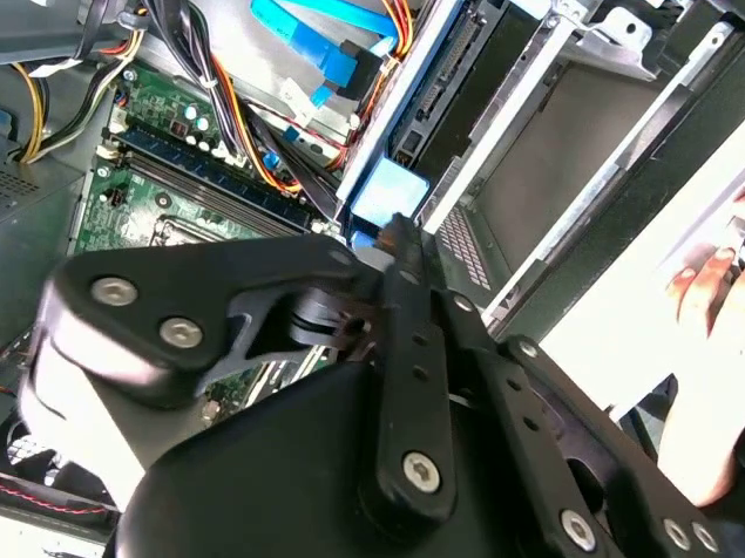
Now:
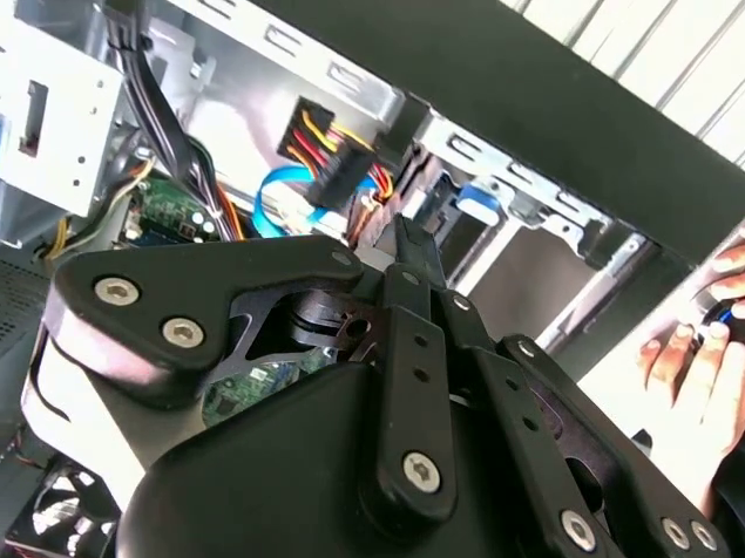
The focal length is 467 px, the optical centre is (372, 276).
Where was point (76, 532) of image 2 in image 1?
[55, 467]
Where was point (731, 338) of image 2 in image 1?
out of view
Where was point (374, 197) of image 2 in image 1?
[392, 53]
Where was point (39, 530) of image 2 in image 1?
[13, 461]
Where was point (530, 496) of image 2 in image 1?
on the gripper
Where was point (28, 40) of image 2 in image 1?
out of view
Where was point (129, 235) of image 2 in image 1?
[114, 128]
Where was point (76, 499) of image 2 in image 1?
hidden
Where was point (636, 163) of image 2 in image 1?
out of view
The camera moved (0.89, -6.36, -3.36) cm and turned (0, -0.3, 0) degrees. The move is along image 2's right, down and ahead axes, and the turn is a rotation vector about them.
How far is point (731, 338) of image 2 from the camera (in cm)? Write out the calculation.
In image 1: out of view, so can't triangulate
Depth: about 36.5 cm
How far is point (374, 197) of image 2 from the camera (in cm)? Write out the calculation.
In image 1: (392, 53)
Lens distortion: small
With the camera's turn undone = (392, 53) rotated by (0, 0.3, 0) degrees = (394, 53)
Parallax in y = 53 - 197 = -144 px
Pixels from centre = 53 - 276 = -223 px
Depth = (focal length * move down - pixels from centre * move ahead) / parallax = (467 * (-6.36) - (-223) * (-3.36)) / (-144) = (-2970.12 - 749.28) / (-144) = -3719.4 / (-144) = 25.8 cm
